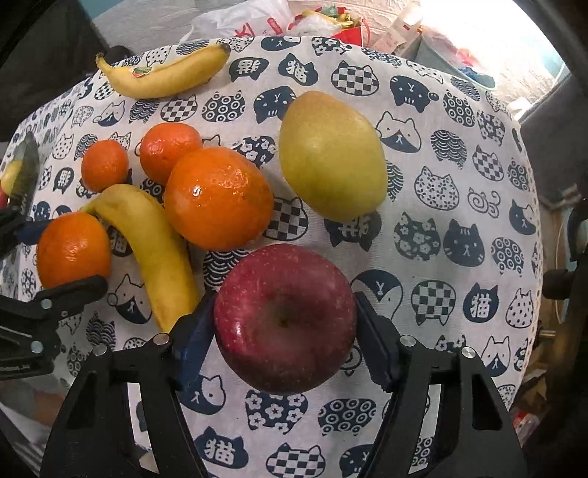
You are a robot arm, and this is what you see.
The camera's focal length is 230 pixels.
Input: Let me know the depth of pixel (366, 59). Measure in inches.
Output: It's 5.8 inches away.
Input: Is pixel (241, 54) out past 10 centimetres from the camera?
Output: yes
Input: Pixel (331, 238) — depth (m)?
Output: Around 0.152 metres.
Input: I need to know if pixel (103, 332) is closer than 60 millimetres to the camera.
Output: no
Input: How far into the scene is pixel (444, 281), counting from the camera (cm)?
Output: It's 13.6 centimetres away.
